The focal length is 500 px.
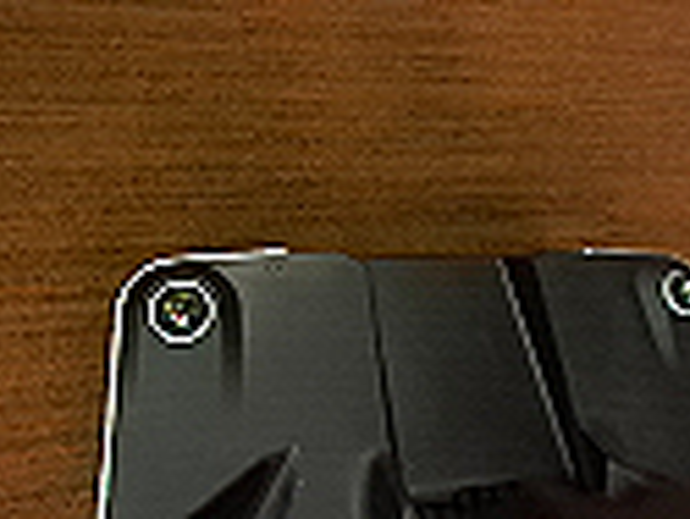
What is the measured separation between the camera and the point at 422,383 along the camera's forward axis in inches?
19.52

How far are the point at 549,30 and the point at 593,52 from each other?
99mm

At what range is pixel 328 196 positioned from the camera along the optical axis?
0.82m

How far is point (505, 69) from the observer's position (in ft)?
3.01

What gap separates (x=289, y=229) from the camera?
795 millimetres

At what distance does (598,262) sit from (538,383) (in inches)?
6.22

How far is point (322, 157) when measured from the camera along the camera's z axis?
0.83m

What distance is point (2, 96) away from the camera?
76.6 cm

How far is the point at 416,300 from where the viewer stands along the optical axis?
540mm

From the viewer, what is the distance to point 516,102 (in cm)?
90.6

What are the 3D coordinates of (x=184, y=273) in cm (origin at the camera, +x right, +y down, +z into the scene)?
(-14.2, 1.2, 45.5)

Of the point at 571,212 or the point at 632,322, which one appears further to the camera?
the point at 571,212

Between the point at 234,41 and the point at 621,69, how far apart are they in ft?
2.40

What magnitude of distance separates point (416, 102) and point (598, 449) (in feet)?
2.05

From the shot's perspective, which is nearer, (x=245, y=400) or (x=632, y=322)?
(x=245, y=400)

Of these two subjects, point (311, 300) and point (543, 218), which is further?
point (543, 218)

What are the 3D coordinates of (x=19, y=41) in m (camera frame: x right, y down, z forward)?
(-0.498, -0.335, 0.795)

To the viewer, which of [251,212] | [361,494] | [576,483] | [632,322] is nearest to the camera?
[361,494]

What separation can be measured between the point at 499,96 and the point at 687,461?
65.3 cm

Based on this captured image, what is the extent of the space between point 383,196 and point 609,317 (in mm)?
415

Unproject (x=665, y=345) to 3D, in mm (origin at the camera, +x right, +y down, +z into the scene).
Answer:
(350, 94, 531)

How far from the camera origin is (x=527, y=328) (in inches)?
21.27

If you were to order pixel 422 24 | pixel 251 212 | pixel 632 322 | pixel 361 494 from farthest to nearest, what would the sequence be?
pixel 422 24
pixel 251 212
pixel 632 322
pixel 361 494
